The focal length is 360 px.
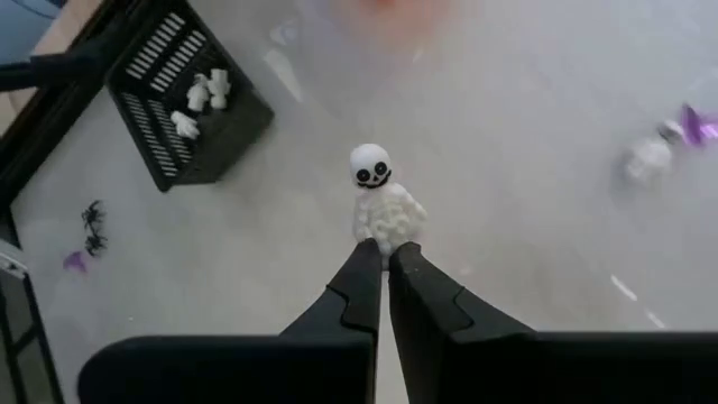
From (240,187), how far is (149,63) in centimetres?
15.4

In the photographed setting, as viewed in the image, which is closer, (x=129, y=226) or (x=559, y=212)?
(x=559, y=212)

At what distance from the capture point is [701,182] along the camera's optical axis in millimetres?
191

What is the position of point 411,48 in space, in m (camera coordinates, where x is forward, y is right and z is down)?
(0.274, 0.042, -0.113)

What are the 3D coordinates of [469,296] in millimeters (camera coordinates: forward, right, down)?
(72, 22, 19)

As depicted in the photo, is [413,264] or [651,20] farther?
[651,20]

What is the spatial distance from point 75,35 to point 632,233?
0.637 m

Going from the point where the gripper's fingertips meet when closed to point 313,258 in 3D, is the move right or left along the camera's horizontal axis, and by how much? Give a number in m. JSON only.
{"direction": "left", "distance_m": 0.042}

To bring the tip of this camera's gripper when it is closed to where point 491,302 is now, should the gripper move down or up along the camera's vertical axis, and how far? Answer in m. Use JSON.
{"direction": "down", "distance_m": 0.044}

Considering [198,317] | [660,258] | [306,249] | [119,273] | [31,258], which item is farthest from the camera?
[31,258]

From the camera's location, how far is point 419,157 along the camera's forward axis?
256mm

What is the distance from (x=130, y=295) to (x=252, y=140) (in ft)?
0.652

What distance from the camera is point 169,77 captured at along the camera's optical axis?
1.189ft

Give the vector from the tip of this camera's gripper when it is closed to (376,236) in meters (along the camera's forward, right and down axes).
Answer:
(0.001, -0.004, -0.008)

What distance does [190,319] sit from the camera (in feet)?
1.041

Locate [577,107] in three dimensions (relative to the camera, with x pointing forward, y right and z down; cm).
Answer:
(22.0, 13.4, -5.6)

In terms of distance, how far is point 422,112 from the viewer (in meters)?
0.261

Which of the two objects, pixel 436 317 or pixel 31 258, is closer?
pixel 436 317

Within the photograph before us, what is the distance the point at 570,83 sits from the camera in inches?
8.81

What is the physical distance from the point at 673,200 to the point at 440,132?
13.5cm

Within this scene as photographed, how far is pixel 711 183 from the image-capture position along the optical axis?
0.189 metres

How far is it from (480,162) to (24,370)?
0.519 metres

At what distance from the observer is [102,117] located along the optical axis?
1.389 feet

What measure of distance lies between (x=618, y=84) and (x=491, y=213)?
4.11 inches

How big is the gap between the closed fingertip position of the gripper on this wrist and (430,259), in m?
0.139

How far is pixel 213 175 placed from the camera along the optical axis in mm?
311

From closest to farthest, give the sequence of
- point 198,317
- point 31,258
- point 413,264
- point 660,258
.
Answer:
point 413,264 → point 660,258 → point 198,317 → point 31,258
